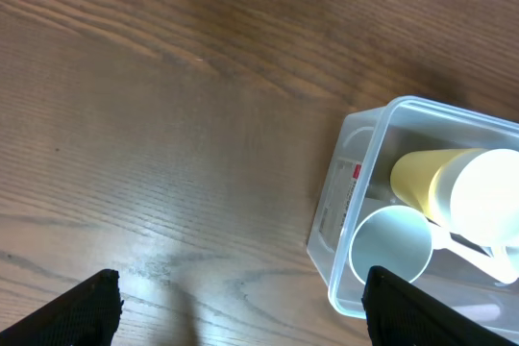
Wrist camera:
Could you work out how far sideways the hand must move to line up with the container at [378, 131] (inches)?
Should be 4.3 in to the right.
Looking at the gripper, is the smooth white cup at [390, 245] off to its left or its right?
Right, that's it.
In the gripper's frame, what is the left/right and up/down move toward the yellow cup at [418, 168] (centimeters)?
To line the gripper up with the yellow cup at [418, 168] in its own frame, it should move 17.2 cm to the right and 5.2 cm down.
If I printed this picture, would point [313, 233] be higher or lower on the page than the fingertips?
In the picture, point [313, 233] appears higher than the fingertips.
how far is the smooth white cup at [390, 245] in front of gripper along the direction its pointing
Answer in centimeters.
Still 16.8 cm.
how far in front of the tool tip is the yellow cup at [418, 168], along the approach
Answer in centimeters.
About 19.4 cm along the axis.
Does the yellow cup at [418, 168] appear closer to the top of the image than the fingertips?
Yes.
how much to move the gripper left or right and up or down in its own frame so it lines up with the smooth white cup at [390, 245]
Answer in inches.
Shift 5.9 in to the right and 4.8 in down.
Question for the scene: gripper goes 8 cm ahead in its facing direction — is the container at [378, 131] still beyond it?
yes
